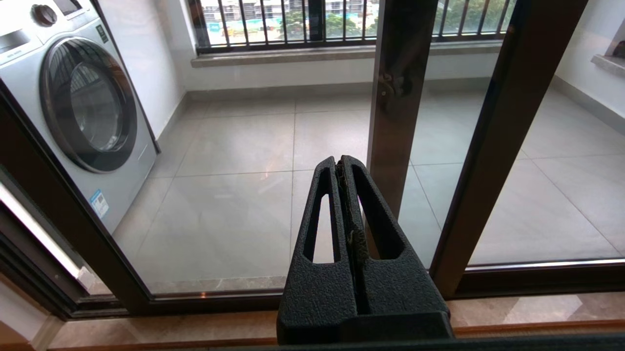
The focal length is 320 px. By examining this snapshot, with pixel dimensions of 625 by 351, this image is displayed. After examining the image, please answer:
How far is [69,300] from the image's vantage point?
40.35 inches

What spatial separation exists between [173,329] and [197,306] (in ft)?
0.308

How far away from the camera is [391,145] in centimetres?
60.0

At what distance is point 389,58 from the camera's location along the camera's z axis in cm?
48.6

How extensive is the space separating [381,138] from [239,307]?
74.7 cm

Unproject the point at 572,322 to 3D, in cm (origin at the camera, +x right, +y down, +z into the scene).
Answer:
(81.3, 45.9, 98.4)

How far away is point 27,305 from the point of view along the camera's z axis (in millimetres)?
895

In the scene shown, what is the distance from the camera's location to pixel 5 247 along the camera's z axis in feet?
2.714

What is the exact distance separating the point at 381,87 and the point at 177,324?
95.8 cm

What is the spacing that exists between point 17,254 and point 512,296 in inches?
58.88

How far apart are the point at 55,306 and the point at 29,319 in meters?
0.081

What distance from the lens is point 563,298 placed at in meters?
1.036

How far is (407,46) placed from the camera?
0.470 meters

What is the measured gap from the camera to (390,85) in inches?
20.33

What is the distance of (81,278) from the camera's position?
1.100 meters

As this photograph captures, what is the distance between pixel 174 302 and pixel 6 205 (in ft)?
1.757

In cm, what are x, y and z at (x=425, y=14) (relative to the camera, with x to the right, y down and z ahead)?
(15.6, -23.0, 44.1)

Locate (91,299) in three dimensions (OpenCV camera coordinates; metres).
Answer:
(-0.775, 0.425, 1.078)
